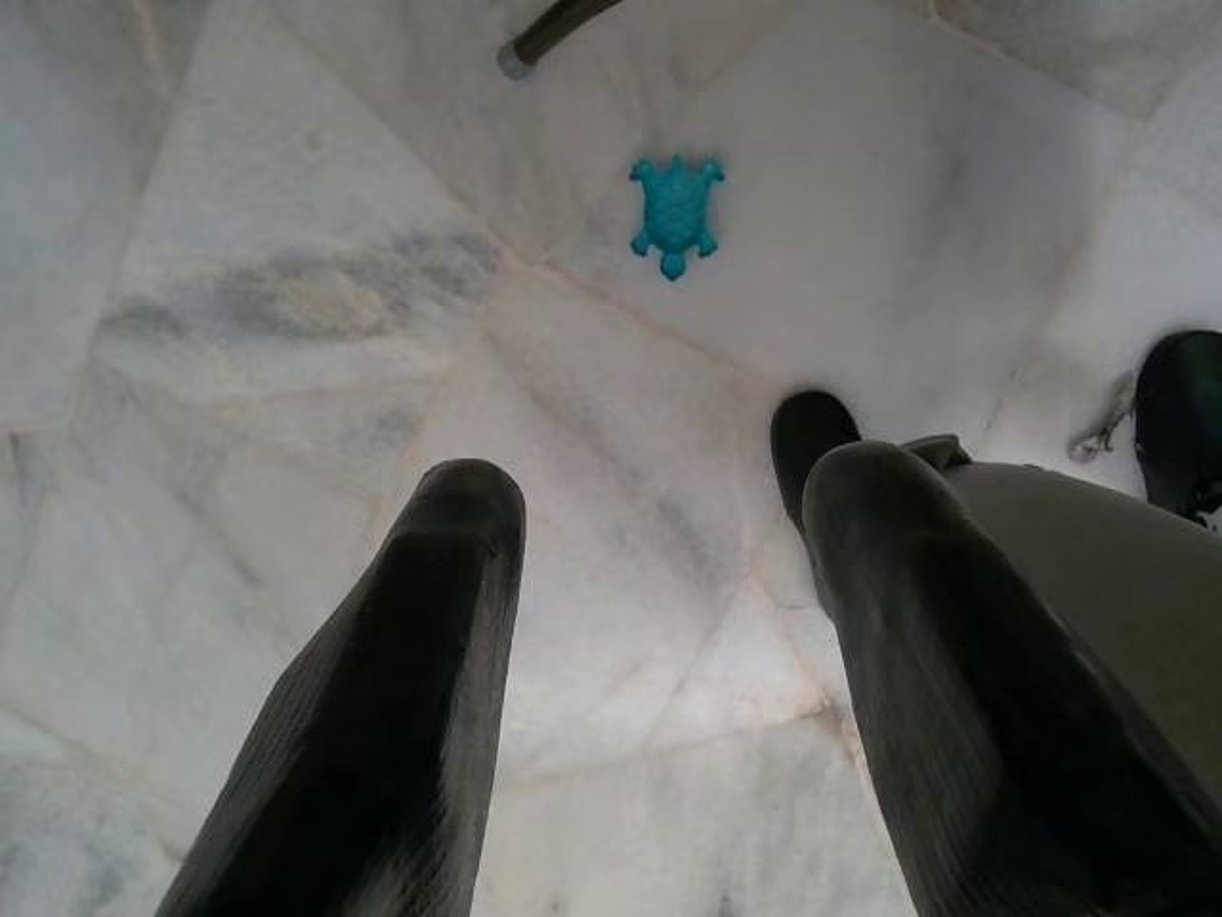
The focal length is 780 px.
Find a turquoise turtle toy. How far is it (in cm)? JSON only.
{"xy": [673, 211], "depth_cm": 58.9}
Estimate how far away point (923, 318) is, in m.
0.595
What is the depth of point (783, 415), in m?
0.614
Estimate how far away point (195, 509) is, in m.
0.712
